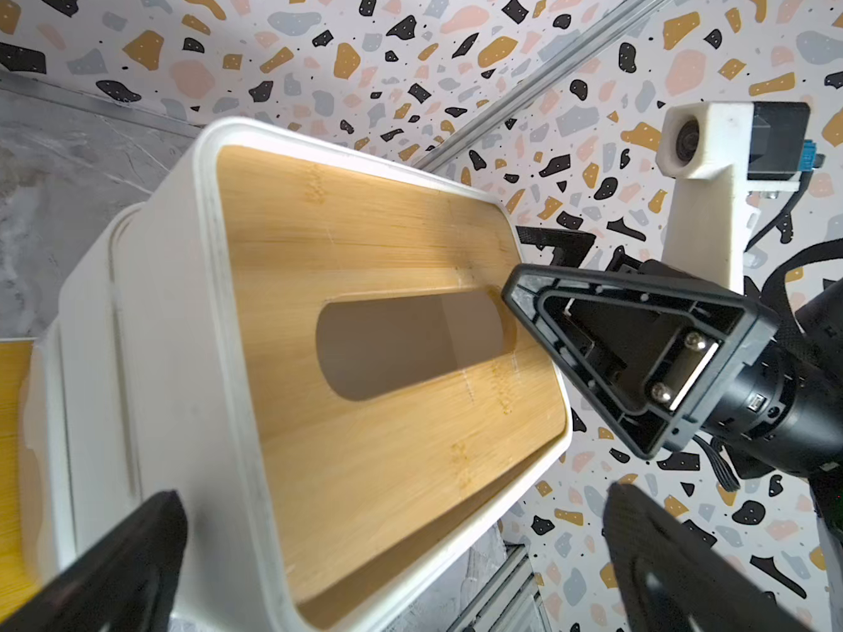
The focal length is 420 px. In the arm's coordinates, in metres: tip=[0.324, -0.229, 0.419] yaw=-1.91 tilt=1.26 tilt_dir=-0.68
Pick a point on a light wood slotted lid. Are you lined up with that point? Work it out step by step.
Light wood slotted lid: at (389, 243)
Where the gripper would land if it went straight down: (346, 521)
Offset right in the image: about 0.006 m
Offset up in the image: about 0.084 m
Image right, in the arm's axes = (cos(yaw), sin(yaw)) = (cos(-1.91), sin(-1.91)) = (-0.333, -0.943)
Image up, in the arm's axes = (-sin(yaw), cos(yaw)) = (0.943, -0.333)
Move = offset right * image right + offset up * image up = 0.006 * (-0.333, -0.943) + 0.084 * (0.943, -0.333) = (0.077, -0.034) m
New position = tip + move = (0.324, -0.229) + (0.077, -0.034) = (0.401, -0.263) m
Distance to move = sqrt(0.077^2 + (-0.034)^2) = 0.084 m
Lined up (within 0.02 m)? 0.084 >= 0.02, so no
